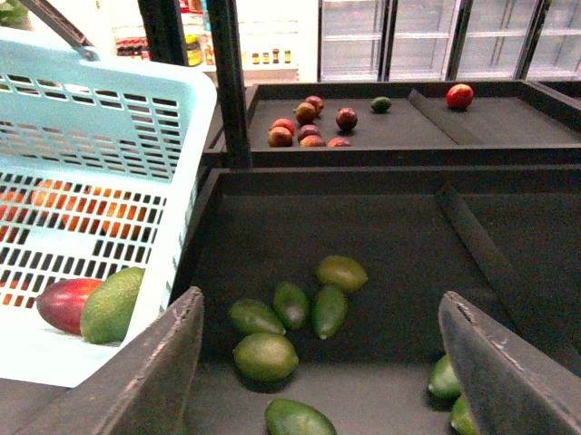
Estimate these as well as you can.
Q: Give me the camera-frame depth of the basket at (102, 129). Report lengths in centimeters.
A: 42.1 cm
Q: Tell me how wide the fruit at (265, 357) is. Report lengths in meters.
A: 0.089 m
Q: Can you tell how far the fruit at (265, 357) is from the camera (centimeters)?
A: 50.0 cm
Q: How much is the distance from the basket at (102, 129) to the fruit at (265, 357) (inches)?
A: 14.2 in
